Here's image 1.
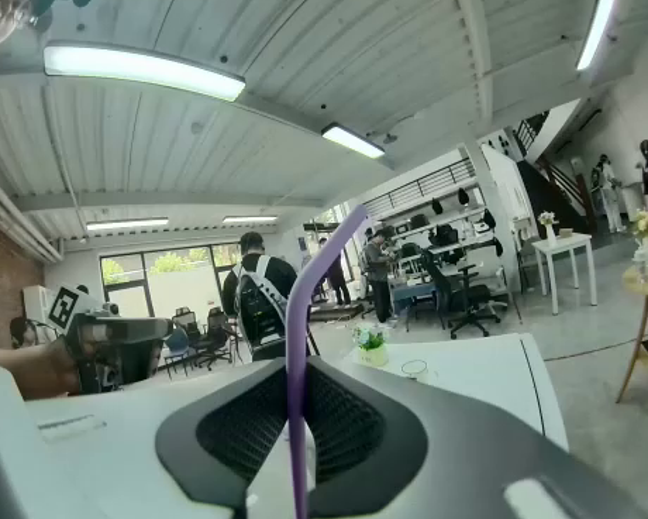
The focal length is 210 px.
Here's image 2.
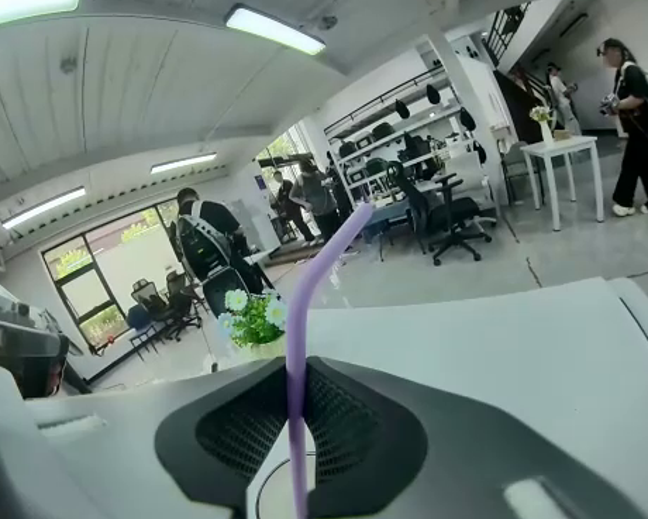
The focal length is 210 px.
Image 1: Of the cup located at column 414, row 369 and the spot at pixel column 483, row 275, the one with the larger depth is the spot at pixel column 483, row 275.
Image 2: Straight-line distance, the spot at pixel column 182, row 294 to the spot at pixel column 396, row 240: 12.0 ft.
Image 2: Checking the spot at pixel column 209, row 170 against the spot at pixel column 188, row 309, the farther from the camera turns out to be the spot at pixel column 209, row 170.
